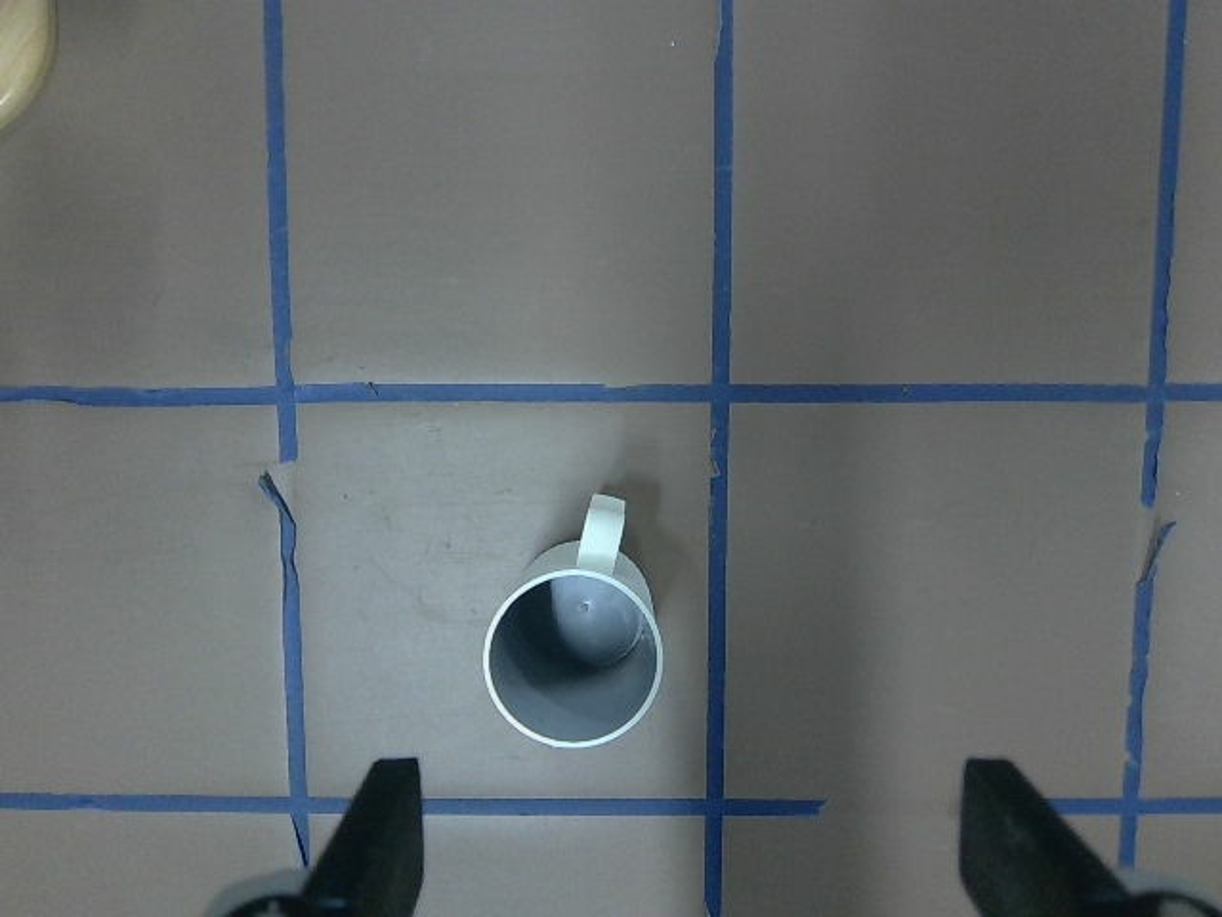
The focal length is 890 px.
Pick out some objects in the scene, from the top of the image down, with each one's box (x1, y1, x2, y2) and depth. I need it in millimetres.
1. blue tape: [705, 0, 733, 917], 484 mm
2. blue tape: [0, 386, 277, 407], 493 mm
3. blue tape: [260, 474, 309, 865], 507 mm
4. white mug: [483, 495, 663, 747], 506 mm
5. blue tape: [1117, 522, 1174, 867], 505 mm
6. blue tape: [1048, 797, 1125, 816], 513 mm

